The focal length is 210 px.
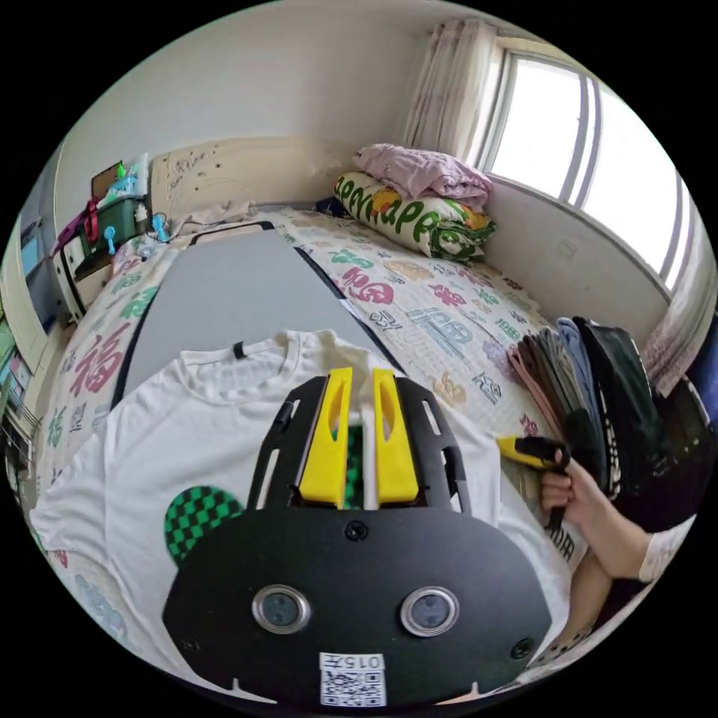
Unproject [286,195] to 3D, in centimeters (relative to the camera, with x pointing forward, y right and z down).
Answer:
(170.2, -77.5, -179.3)

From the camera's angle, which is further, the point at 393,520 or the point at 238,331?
the point at 238,331

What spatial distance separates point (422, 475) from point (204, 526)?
14.28 inches

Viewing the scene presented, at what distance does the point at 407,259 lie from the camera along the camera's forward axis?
43.70 inches

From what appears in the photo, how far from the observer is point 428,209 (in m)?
1.02

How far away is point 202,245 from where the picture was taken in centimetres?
91.1

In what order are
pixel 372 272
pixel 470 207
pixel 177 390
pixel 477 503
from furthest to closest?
pixel 470 207 → pixel 372 272 → pixel 177 390 → pixel 477 503

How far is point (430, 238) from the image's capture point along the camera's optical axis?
44.40 inches

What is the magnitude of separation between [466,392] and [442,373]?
3.09 inches

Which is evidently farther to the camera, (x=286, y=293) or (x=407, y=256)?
(x=407, y=256)

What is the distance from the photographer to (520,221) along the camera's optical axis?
1.08 metres

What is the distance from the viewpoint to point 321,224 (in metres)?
1.39

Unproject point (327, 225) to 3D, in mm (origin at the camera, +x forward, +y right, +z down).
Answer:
(1391, -249, -1074)

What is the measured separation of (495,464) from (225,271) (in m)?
1.06

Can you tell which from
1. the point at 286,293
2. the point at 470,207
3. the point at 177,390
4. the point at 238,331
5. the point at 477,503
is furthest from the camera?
the point at 470,207

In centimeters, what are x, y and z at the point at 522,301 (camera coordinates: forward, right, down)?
(114.4, 109.9, -44.4)

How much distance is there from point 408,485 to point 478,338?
0.75 m

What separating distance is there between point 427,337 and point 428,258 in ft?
2.96

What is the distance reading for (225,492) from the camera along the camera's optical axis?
0.843ft

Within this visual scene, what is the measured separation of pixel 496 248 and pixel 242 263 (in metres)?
1.80

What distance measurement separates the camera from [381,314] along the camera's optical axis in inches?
25.61

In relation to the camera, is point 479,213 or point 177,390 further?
point 479,213

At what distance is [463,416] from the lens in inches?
16.68
